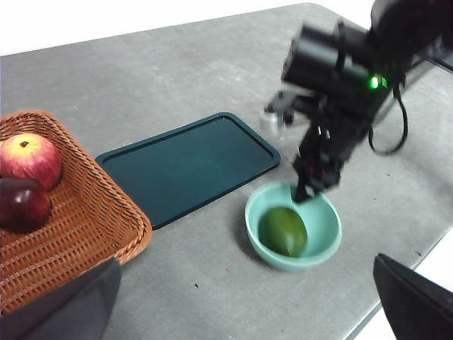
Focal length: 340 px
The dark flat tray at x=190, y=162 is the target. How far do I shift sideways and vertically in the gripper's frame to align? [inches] Left: 3.7 in, then down: 3.7 in.
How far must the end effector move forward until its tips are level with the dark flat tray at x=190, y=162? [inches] 16.7 in.
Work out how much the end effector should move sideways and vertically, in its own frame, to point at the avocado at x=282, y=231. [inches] Right: 1.7 in, then down: 5.5 in.
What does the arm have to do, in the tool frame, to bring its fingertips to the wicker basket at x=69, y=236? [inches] Left: 8.7 in, then down: 5.5 in, then forward: 10.6 in.
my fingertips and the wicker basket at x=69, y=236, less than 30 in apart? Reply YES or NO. YES.
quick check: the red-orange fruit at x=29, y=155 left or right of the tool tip Left.
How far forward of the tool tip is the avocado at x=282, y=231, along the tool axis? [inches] 11.0 in.
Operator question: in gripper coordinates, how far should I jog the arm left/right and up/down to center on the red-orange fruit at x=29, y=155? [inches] Left: 10.4 in, then down: 1.8 in.
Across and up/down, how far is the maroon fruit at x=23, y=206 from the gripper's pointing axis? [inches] Left: 10.0 in, then down: 3.5 in.
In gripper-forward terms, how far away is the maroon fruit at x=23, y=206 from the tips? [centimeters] 24.9 cm.
